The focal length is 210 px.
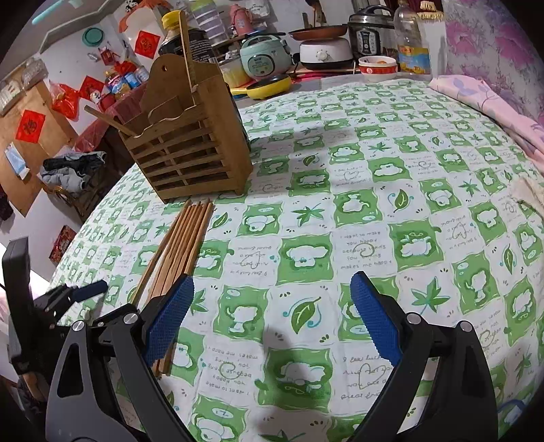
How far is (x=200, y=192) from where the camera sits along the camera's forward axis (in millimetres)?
264

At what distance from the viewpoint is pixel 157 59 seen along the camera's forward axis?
0.600 feet

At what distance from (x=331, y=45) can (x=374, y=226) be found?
80.1cm

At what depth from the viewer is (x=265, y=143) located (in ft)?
1.07

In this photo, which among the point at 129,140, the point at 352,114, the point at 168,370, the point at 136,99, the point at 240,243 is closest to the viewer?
the point at 168,370

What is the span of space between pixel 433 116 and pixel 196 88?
14.72 inches

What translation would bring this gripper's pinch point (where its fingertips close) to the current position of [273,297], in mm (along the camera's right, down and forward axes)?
(-1, 23, 20)

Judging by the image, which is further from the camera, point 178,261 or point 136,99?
point 136,99

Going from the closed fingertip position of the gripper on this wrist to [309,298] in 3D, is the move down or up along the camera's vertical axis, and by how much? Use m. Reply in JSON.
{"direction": "down", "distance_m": 0.022}

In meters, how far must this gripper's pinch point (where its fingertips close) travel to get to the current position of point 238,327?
0.05

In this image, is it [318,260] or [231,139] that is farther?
[231,139]

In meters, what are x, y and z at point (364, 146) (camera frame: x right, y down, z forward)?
(0.121, -0.094, 0.245)

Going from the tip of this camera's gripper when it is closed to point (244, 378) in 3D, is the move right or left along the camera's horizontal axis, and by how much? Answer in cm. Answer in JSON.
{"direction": "left", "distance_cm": 2.0}

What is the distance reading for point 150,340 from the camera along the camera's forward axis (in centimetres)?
6.0

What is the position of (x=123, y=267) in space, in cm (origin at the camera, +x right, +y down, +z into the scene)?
(-19.8, 6.6, 22.2)

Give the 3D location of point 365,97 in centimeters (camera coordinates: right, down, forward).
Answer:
(20.2, -26.0, 36.8)

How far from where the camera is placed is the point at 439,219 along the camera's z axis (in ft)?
0.47

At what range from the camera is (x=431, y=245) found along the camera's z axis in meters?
0.13

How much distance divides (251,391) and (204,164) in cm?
23.3

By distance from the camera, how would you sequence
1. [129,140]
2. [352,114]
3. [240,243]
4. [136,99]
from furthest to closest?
[136,99], [352,114], [129,140], [240,243]

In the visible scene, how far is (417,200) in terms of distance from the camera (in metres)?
0.16

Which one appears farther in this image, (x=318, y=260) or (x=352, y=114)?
(x=352, y=114)

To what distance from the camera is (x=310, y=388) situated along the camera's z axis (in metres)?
0.10

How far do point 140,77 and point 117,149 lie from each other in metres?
0.82

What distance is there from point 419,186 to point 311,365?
189 mm

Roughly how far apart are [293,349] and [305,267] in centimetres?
6.4

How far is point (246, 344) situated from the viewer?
128mm
